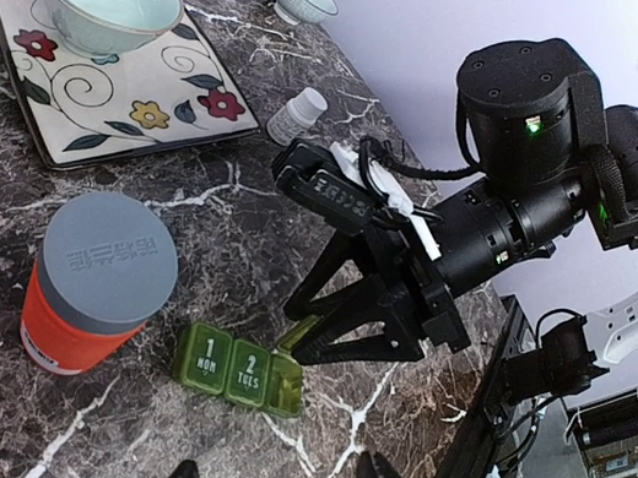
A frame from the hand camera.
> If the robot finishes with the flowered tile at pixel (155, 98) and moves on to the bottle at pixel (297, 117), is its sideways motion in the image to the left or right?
right
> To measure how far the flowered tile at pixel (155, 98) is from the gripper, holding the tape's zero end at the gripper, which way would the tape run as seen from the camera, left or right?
left
